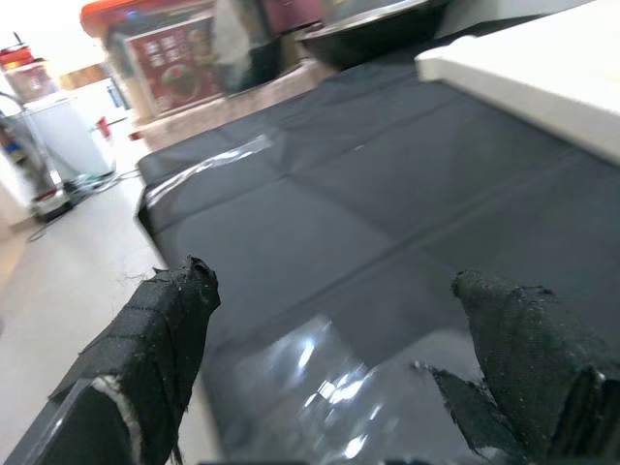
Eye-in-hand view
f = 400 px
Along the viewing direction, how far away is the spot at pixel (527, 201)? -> It's about 26 cm away.
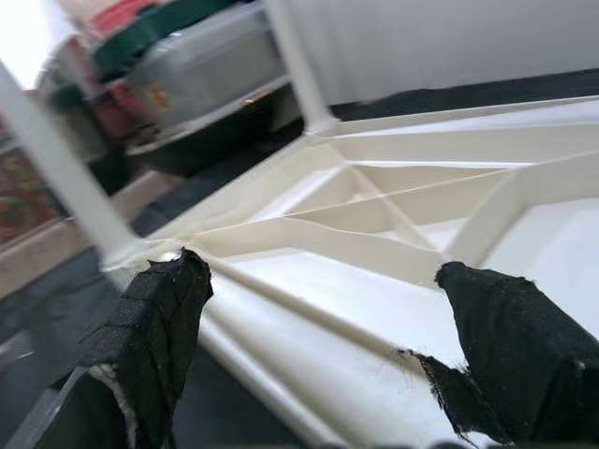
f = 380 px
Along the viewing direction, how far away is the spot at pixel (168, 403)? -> It's about 8 cm away.
